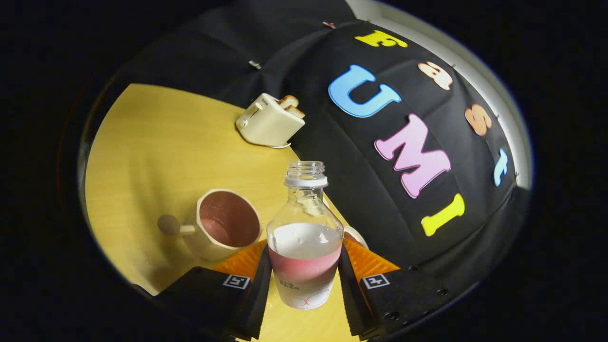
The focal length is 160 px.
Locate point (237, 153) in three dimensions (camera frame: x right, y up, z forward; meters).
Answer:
(-0.189, 0.073, 0.376)

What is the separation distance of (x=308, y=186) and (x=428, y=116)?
802mm

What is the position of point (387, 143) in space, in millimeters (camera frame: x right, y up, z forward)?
(350, 174, 615)

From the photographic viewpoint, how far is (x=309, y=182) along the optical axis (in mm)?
100

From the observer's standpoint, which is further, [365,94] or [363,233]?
[363,233]

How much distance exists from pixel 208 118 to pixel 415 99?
2.902 ft

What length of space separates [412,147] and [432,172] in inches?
6.76

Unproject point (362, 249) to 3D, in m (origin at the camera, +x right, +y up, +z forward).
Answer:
(0.045, -0.069, 0.112)

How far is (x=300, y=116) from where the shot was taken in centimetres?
52.2

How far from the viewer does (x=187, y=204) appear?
0.18 metres

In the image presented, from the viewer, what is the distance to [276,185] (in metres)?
0.41

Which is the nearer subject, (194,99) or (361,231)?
(194,99)

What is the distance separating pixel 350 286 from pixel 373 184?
645mm

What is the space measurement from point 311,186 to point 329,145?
62.9cm

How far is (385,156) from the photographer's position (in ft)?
2.05

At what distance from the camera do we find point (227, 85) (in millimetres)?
735

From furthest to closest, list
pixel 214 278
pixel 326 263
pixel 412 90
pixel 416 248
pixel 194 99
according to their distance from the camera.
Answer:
pixel 416 248, pixel 412 90, pixel 194 99, pixel 326 263, pixel 214 278

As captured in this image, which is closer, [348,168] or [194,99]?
[194,99]

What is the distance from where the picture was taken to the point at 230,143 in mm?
380

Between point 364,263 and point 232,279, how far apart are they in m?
0.09

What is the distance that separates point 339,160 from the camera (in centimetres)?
69.0

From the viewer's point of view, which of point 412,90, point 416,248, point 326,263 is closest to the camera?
point 326,263

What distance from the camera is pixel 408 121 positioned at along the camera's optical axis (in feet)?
1.86
